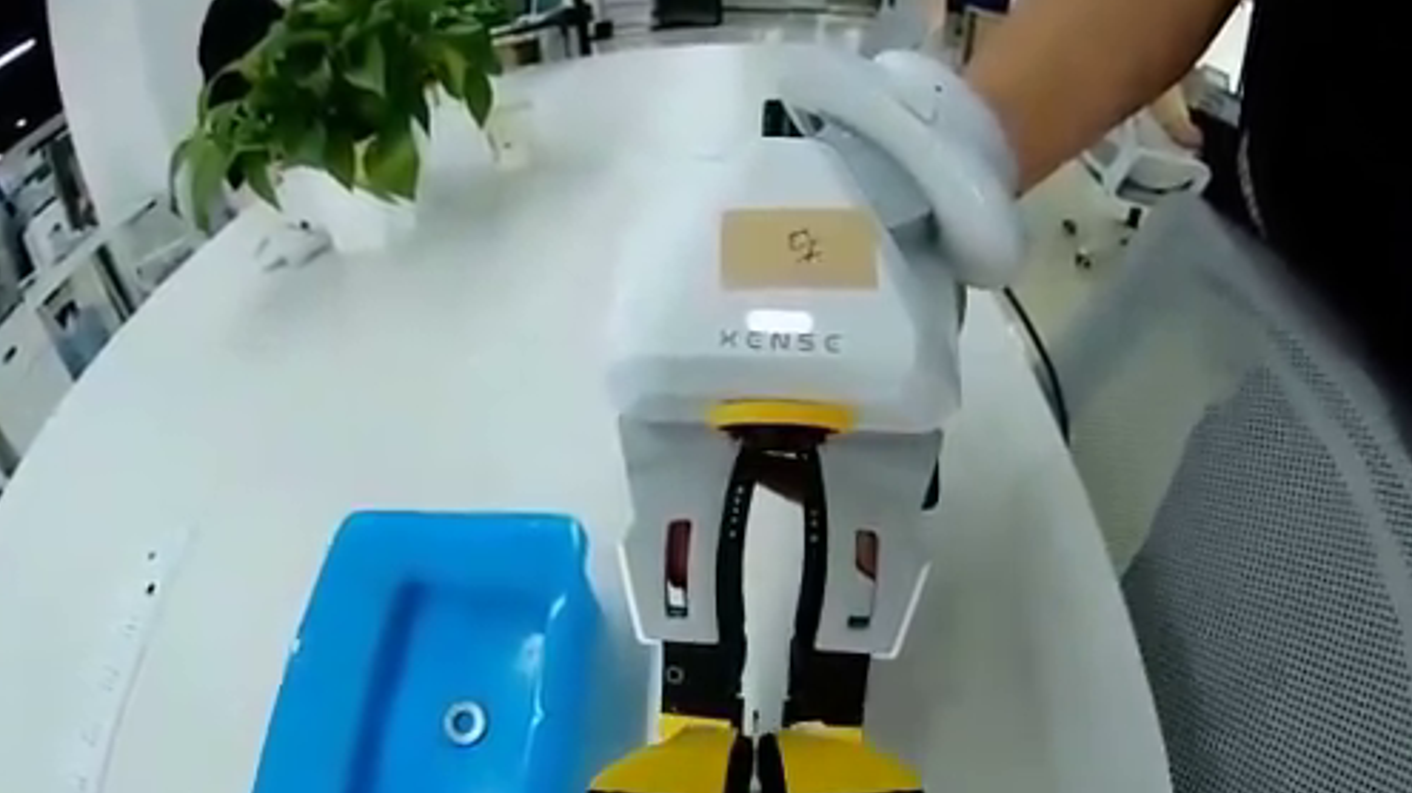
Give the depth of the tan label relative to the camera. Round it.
About 9 cm.
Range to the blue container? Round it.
About 21 cm.
